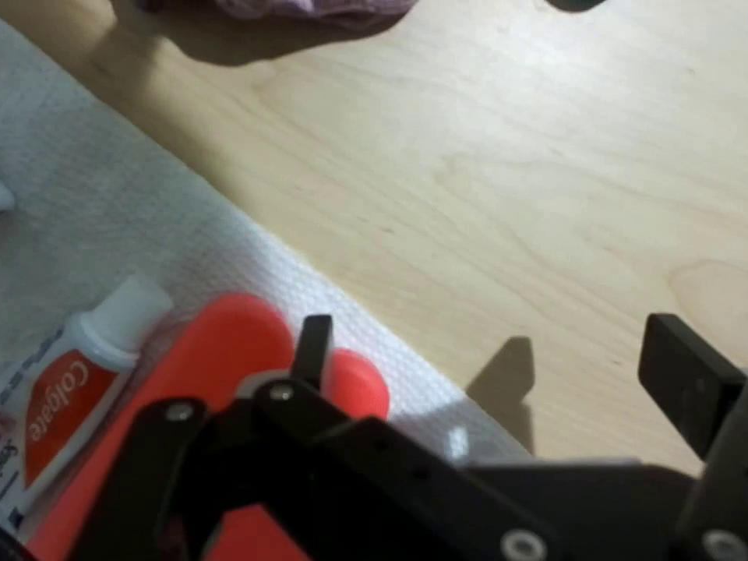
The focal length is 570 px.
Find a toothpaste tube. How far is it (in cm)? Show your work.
Pixel: (63, 413)
Edge pixels: (21, 363), (101, 422)
Size in the image = √((101 − 21)² + (422 − 363)²) = 99 px
True size ≈ 3.4 cm
Depth = focal length × true size ÷ size in the image = 570 × 3.4 ÷ 99 = 19.6 cm
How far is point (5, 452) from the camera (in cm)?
19.2
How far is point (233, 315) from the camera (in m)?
0.186
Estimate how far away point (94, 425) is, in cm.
19.3
